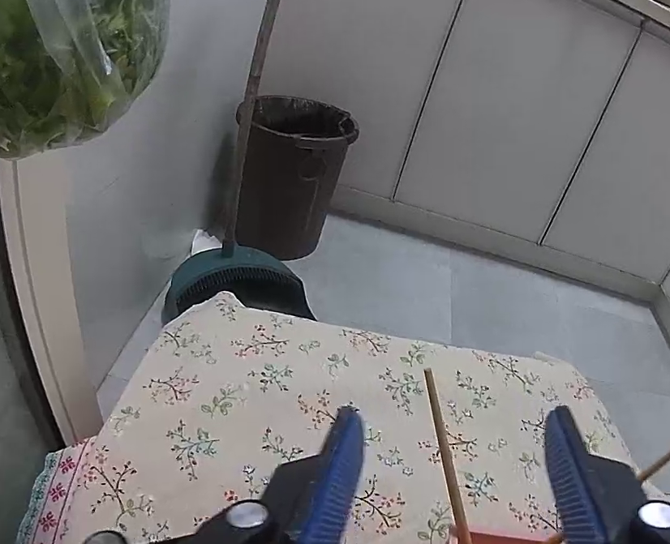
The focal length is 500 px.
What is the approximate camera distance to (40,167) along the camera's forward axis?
1.008ft

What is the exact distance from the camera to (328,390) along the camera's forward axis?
18.66 inches

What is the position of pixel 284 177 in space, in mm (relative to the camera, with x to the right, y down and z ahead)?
(-104, -183, 971)

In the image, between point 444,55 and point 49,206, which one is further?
point 444,55

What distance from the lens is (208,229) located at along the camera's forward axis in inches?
45.27

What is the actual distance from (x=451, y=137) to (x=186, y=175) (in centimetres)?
60.9

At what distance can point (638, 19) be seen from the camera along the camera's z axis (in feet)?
2.84

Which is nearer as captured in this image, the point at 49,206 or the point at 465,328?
the point at 49,206

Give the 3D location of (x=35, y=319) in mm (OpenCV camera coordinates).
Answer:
(-244, 32, 347)

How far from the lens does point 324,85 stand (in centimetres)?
111.7

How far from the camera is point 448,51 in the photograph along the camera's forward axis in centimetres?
101.7

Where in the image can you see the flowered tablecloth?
(232, 383)

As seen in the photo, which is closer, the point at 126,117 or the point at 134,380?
the point at 134,380

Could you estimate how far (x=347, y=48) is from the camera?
1.06 meters

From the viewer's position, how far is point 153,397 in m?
0.44

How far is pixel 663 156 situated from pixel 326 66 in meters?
0.85

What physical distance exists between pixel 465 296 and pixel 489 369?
62.0cm

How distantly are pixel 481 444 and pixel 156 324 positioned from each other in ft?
2.17
